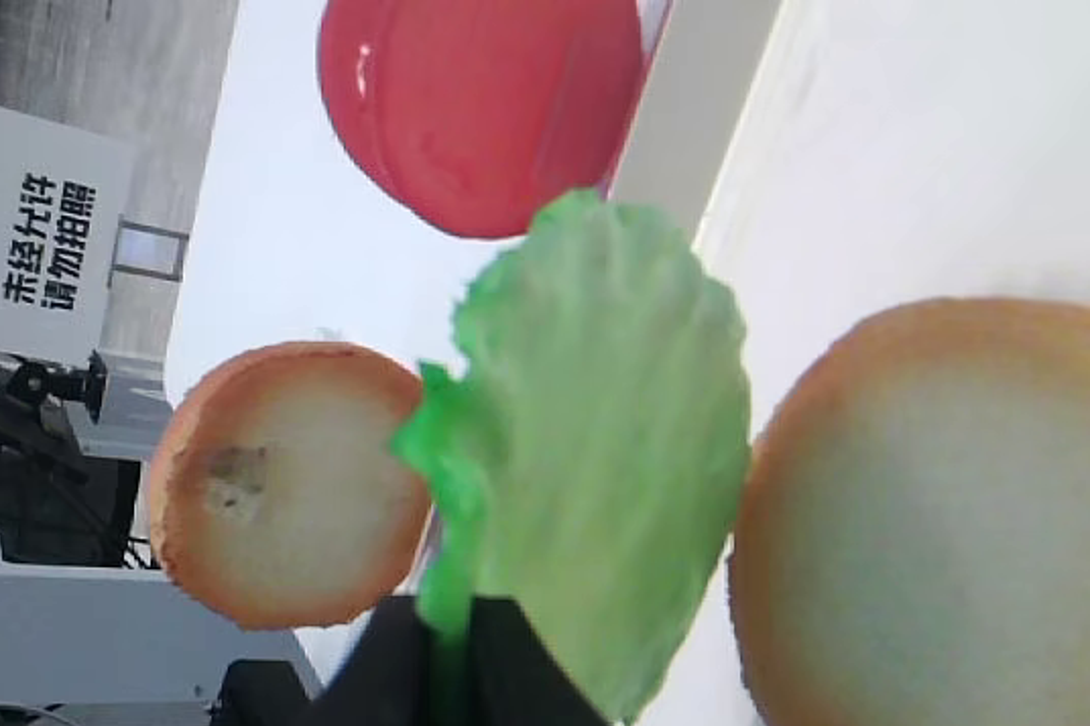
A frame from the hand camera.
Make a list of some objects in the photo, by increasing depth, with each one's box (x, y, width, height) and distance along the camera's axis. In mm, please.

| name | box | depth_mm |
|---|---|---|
| red plate | [319, 0, 326, 238] | 244 |
| bread bun | [148, 342, 281, 286] | 300 |

